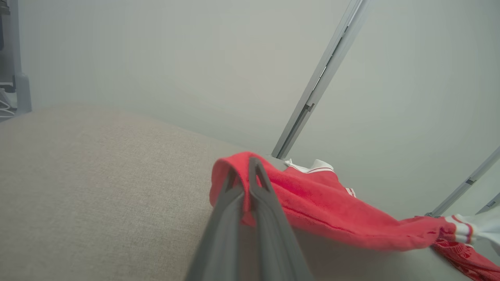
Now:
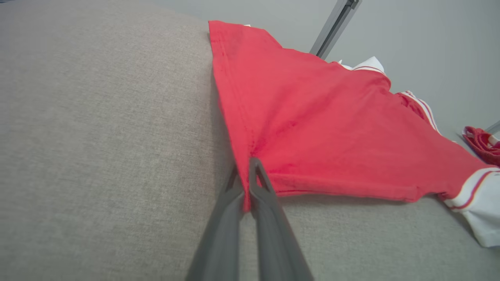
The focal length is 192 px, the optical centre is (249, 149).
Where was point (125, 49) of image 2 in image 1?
[105, 185]
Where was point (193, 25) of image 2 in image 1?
[171, 143]
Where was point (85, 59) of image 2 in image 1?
[67, 202]
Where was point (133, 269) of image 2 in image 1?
out of view
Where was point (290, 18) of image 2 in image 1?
[259, 118]
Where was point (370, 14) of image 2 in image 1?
[323, 115]
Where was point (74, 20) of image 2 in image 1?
[63, 153]
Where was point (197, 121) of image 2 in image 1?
[159, 264]
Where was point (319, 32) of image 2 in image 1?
[284, 128]
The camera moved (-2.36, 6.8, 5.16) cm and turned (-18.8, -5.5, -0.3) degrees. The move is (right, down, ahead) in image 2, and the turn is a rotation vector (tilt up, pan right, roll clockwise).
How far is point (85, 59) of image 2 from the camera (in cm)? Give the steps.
In image 1: (67, 202)
Lens distortion: too large to triangulate
Depth by eye ≈ 16.6 cm
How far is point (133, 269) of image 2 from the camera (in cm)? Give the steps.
In image 1: out of view, so can't triangulate
Depth by eye ≈ 9.7 cm
